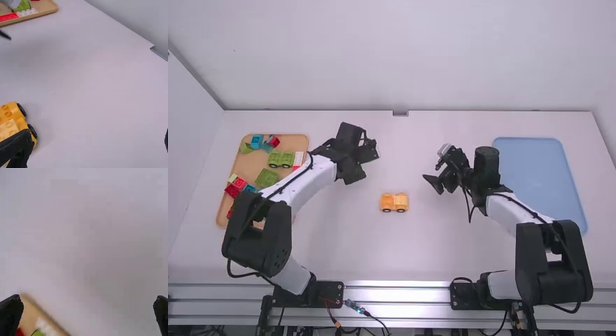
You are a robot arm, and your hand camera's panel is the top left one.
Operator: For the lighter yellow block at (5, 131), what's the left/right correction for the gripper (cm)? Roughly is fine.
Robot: left by 13 centimetres
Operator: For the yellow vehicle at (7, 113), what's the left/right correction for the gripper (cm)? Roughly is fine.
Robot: left by 15 centimetres
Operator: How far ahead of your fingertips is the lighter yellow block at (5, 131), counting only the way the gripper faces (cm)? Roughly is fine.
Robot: 8 centimetres
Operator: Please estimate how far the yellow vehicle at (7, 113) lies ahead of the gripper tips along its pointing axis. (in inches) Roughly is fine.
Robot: 5 inches
